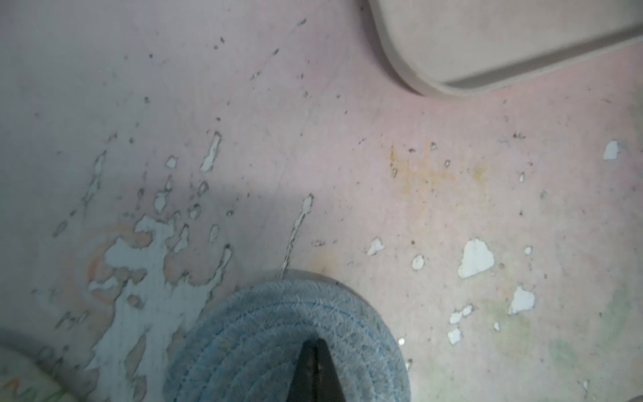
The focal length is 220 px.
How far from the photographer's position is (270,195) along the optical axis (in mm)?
100

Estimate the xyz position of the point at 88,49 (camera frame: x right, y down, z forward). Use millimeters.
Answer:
(-88, -61, 88)

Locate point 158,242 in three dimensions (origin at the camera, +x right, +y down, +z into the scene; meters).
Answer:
(-0.064, 0.010, 0.093)

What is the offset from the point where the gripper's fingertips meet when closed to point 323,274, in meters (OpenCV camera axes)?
(0.005, -0.026, 0.010)

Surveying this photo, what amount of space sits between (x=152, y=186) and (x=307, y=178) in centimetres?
6.4

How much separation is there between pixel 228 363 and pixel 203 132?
3.58 inches

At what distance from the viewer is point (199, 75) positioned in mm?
95

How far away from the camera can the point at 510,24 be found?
0.370 feet

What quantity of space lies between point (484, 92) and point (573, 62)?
5.7 cm

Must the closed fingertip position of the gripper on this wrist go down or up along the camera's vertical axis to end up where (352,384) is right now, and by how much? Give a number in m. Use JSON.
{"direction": "down", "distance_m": 0.019}

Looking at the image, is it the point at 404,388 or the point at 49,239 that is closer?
the point at 49,239

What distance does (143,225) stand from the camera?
0.303 feet

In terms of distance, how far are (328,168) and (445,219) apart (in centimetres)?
6.4

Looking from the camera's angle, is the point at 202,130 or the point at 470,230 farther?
the point at 470,230

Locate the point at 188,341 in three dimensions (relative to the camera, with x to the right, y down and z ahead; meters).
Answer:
(-0.052, 0.048, 0.094)

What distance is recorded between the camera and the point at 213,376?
0.09m

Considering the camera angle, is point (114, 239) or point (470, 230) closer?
point (114, 239)

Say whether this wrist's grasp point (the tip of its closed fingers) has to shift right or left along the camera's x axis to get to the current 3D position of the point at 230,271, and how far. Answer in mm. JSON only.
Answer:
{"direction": "left", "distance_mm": 35}

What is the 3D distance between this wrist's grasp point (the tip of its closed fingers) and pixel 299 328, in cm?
0.9

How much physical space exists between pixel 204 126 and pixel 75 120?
0.05 meters

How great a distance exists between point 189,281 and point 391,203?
0.10 m

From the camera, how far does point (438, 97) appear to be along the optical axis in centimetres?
11.0

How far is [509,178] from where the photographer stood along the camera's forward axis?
11.9cm

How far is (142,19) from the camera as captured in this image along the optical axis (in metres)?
0.09

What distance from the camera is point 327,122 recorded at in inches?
4.06
